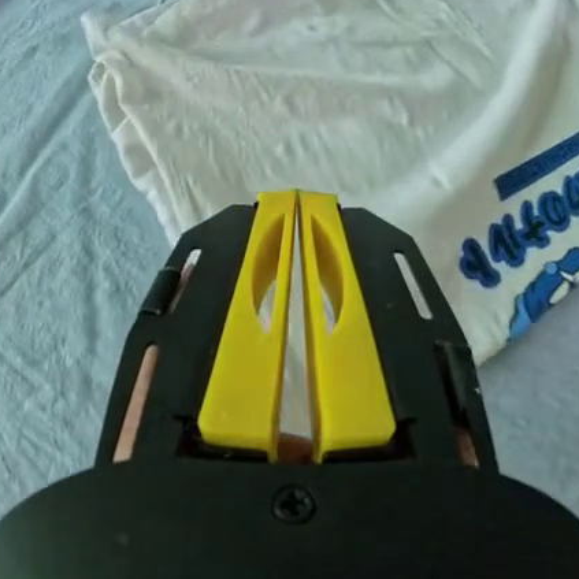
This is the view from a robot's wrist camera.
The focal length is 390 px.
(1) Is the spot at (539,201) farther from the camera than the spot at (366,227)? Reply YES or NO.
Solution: YES
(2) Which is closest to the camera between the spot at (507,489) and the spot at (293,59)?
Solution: spot at (507,489)
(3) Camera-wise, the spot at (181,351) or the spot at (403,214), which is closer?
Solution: spot at (181,351)
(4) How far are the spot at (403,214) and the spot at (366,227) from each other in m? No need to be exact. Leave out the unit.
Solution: 0.14
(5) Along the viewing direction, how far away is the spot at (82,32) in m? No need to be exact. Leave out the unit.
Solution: 0.25
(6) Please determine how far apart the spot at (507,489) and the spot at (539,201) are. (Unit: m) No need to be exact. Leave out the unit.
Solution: 0.25
